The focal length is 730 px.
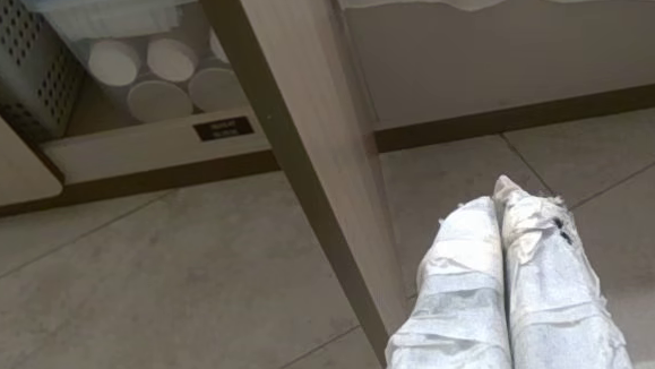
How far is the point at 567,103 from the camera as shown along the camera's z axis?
0.91 meters

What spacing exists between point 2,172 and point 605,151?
2.492 ft

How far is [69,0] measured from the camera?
0.85 m

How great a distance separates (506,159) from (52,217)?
62.6 centimetres

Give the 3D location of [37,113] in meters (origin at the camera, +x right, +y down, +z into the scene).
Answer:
(-0.364, -0.087, 1.018)

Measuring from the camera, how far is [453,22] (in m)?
0.82

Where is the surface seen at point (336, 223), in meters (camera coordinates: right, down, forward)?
(0.007, 0.022, 0.409)

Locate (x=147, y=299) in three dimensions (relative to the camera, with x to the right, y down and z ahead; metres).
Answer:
(-0.217, 0.144, 0.937)

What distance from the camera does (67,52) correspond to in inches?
42.06

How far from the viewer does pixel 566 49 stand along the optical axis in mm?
845

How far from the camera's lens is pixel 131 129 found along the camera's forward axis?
97.2cm

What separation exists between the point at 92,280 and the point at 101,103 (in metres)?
0.24

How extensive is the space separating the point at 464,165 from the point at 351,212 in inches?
19.17

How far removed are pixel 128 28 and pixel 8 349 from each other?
416 millimetres

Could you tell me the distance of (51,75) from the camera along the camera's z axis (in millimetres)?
1035

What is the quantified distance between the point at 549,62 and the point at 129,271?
23.07 inches

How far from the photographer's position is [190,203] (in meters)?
1.02

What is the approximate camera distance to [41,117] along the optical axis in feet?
3.35
